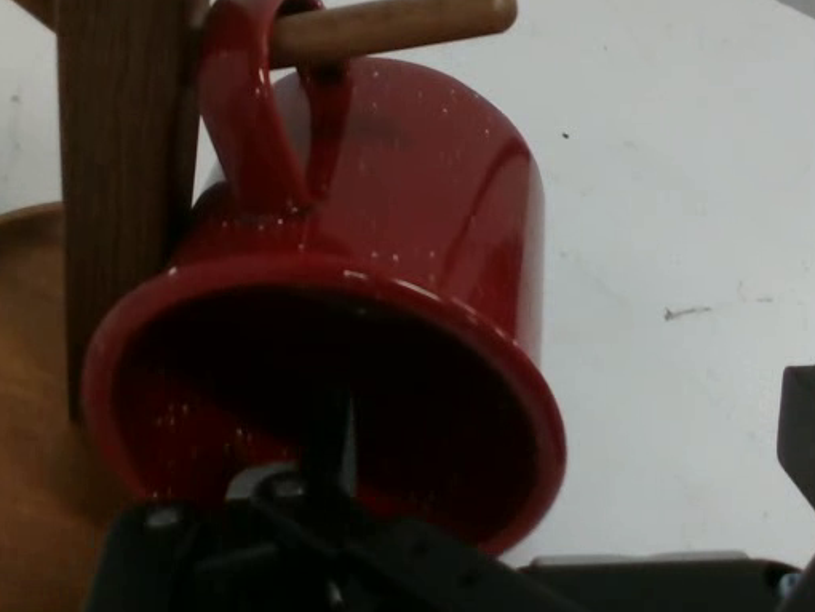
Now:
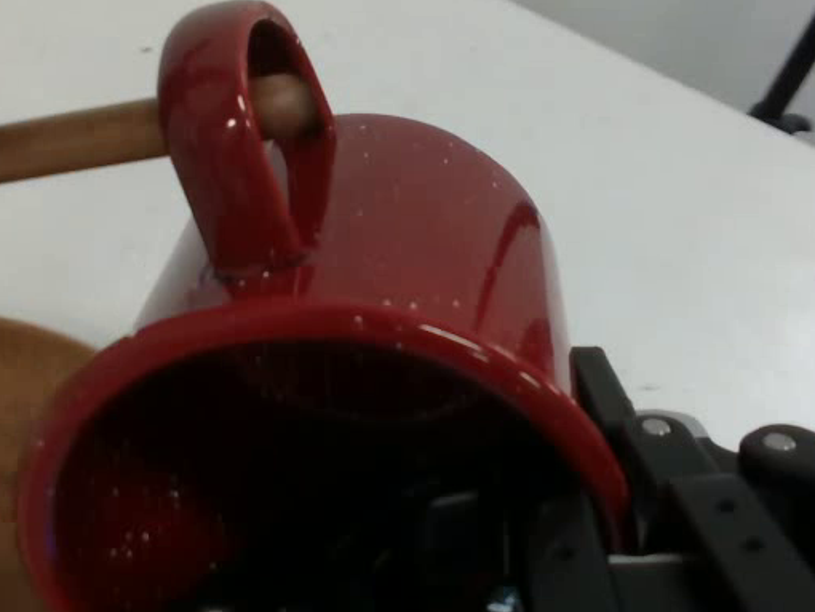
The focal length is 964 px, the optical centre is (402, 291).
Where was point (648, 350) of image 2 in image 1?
[764, 266]
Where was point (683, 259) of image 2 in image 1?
[800, 181]
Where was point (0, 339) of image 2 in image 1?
hidden
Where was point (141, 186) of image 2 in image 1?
hidden
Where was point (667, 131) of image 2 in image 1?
[787, 57]
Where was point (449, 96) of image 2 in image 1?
[573, 18]
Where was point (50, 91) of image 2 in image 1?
hidden
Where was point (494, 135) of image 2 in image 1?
[617, 56]
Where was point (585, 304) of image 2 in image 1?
[704, 220]
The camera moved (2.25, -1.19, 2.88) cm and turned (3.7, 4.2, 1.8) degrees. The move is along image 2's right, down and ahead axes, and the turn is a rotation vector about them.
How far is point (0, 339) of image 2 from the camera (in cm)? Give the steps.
Same point in image 1: hidden, so can't triangulate
Estimated depth ≈ 26.4 cm
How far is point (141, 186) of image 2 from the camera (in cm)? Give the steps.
Same point in image 1: hidden, so can't triangulate
Estimated depth ≈ 37.0 cm
